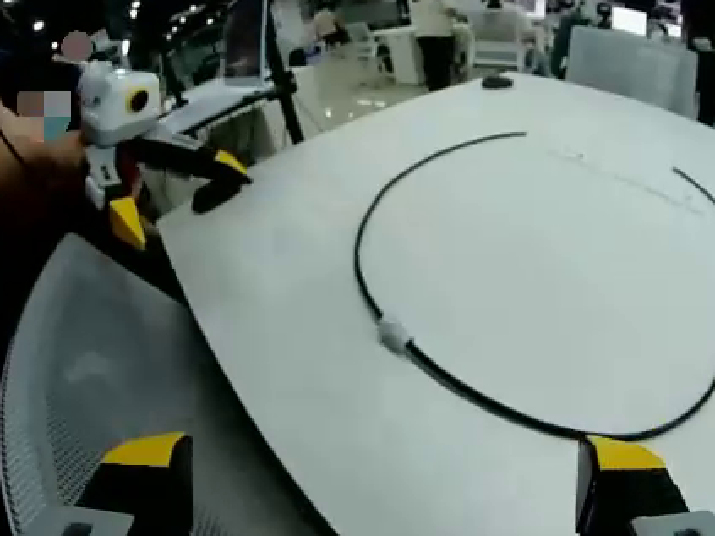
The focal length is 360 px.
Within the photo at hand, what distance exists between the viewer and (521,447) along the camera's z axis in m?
0.206

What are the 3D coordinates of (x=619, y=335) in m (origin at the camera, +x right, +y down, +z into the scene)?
(0.227, 0.059, 0.247)

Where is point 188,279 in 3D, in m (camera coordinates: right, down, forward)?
(-0.231, 0.016, 0.451)

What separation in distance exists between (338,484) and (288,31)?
6.039 metres

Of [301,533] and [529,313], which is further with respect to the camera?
[529,313]

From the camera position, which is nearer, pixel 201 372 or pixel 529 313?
pixel 529 313

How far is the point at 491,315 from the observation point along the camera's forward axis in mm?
303

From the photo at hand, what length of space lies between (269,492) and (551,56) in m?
2.901

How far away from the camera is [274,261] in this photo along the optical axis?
43.7 centimetres

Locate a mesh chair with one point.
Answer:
(119, 355)

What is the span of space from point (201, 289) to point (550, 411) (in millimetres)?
404

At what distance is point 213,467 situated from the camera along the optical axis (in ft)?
0.791

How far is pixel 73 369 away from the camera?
0.226m

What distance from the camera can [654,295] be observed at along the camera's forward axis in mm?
264

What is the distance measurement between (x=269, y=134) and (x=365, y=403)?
2169 millimetres

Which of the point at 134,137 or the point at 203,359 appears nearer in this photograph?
the point at 134,137

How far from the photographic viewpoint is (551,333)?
270 mm

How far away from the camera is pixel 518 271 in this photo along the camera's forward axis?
1.100ft
